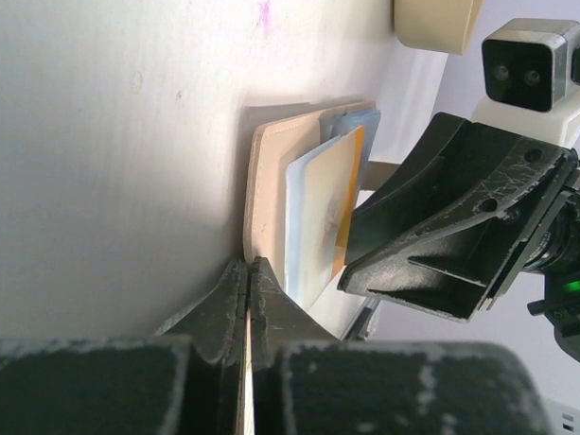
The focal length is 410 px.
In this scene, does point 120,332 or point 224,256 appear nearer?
point 120,332

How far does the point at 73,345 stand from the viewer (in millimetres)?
33

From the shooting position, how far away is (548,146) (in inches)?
8.16

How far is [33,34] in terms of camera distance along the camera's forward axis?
59mm

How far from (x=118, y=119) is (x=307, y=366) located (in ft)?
0.22

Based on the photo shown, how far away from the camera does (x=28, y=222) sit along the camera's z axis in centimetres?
6.8

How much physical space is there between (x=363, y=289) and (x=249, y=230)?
8.8cm

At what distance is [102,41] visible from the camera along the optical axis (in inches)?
2.80

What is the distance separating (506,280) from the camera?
0.23m

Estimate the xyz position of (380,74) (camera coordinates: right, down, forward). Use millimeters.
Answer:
(58, -93, 270)

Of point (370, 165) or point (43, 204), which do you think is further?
point (370, 165)

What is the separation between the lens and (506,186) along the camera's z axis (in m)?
0.21

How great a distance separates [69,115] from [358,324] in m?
0.49

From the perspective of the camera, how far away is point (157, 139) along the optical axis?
93 millimetres

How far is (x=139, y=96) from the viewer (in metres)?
0.08

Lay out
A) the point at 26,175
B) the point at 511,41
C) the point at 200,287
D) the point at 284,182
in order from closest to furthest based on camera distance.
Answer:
1. the point at 26,175
2. the point at 200,287
3. the point at 284,182
4. the point at 511,41

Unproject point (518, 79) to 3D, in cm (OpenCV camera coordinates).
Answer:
(12.3, -7.5, 23.2)

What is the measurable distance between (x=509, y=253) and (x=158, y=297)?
0.605 ft

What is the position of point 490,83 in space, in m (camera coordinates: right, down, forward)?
(0.115, -0.078, 0.245)

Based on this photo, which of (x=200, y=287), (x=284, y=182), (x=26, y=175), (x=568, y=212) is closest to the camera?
(x=26, y=175)

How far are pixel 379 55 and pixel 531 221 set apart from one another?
12.8 cm

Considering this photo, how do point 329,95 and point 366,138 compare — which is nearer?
point 329,95

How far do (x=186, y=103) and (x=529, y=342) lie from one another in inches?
30.68
